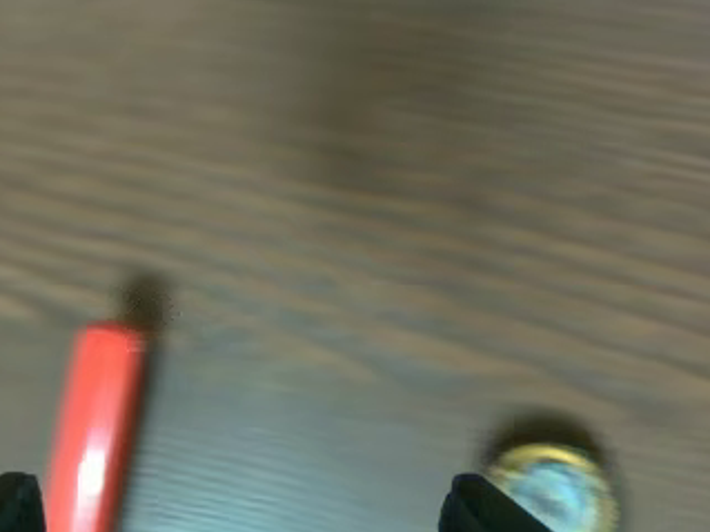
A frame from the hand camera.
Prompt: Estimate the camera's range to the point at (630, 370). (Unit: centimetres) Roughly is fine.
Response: 28

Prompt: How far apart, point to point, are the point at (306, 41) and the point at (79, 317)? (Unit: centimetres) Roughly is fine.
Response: 14

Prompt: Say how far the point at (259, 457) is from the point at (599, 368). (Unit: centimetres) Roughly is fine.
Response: 13

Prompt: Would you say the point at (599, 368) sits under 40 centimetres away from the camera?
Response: Yep

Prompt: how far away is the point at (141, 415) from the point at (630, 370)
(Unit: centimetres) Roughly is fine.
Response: 18

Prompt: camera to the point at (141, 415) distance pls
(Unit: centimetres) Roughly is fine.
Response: 27

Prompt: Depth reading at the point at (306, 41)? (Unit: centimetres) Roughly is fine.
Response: 28

